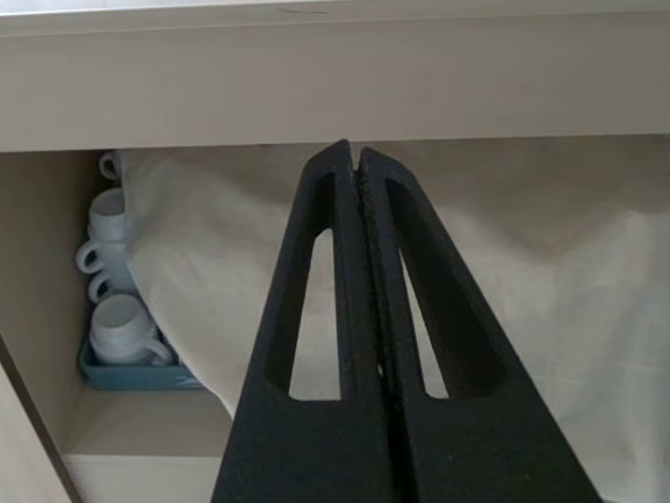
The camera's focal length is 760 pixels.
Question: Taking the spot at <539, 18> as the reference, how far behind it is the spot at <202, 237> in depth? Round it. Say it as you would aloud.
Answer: thirty-one centimetres

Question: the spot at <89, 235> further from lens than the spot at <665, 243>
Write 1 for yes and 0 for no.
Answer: 1

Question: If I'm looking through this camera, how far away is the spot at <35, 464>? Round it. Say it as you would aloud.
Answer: seventy-six centimetres

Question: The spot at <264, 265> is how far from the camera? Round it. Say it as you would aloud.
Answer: seventy-five centimetres

